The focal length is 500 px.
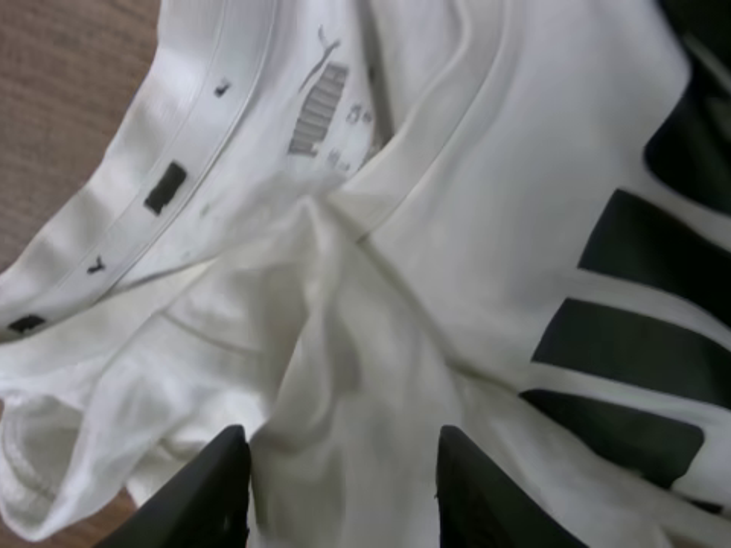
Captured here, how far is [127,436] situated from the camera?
0.390ft

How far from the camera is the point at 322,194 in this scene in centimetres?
11.1

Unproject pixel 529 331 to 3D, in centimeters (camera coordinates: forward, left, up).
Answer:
(12.8, -4.2, -1.5)

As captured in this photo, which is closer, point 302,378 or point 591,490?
point 302,378

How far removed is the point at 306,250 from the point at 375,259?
0.64 inches

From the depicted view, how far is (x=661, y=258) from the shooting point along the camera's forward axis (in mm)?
120

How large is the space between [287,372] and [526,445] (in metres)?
0.07

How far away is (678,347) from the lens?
0.13 metres

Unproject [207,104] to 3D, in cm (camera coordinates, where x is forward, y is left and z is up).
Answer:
(10.2, 3.3, 3.6)

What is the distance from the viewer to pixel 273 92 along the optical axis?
0.10m

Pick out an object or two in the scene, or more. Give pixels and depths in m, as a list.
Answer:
- collar (186, 168): 0.108 m

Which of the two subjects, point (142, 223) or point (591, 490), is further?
point (591, 490)

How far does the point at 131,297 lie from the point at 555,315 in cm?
10.6

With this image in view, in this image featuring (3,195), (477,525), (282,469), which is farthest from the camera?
(3,195)

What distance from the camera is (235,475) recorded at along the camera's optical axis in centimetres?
8.3

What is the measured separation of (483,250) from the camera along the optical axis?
0.12 meters

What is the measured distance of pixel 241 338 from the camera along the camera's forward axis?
112 millimetres

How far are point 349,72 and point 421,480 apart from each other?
8.9 centimetres
